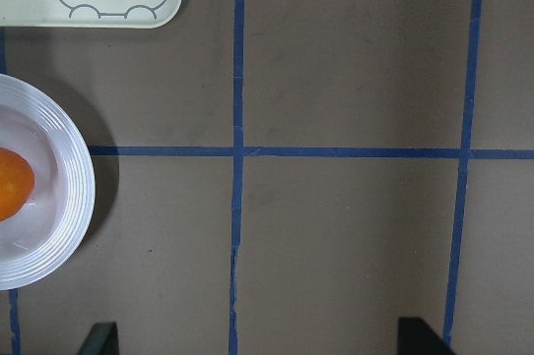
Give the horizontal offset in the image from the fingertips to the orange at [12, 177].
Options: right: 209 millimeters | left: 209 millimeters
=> left: 209 millimeters
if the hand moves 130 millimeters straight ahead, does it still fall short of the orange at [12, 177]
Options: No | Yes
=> Yes
